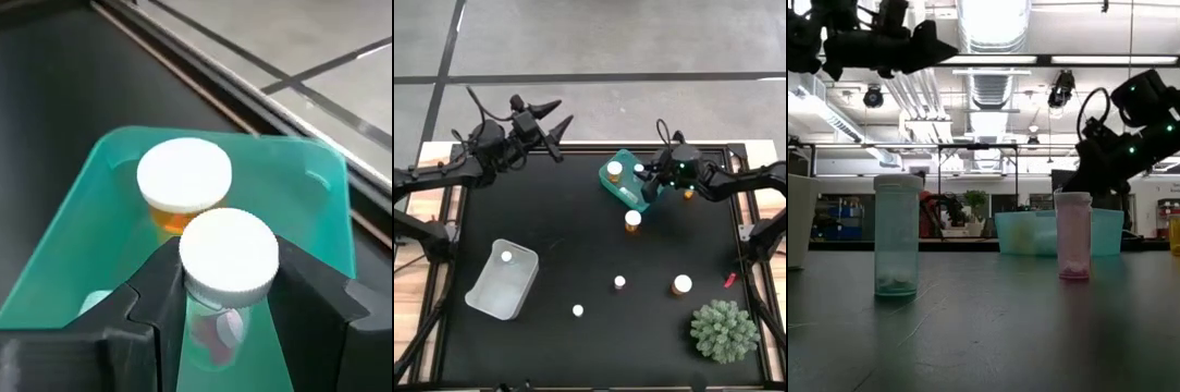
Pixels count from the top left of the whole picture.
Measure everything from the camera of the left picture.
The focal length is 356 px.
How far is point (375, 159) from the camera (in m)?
1.539
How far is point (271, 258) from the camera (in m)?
0.088
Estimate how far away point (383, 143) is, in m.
1.605
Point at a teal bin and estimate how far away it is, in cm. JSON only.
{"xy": [321, 179], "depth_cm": 18.0}
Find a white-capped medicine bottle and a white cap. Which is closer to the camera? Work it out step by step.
White-capped medicine bottle: at (227, 256), depth ≈ 8.9 cm
White cap: at (183, 179), depth ≈ 17.0 cm
Depths: 8.9 < 17.0
Closer to the camera: white-capped medicine bottle
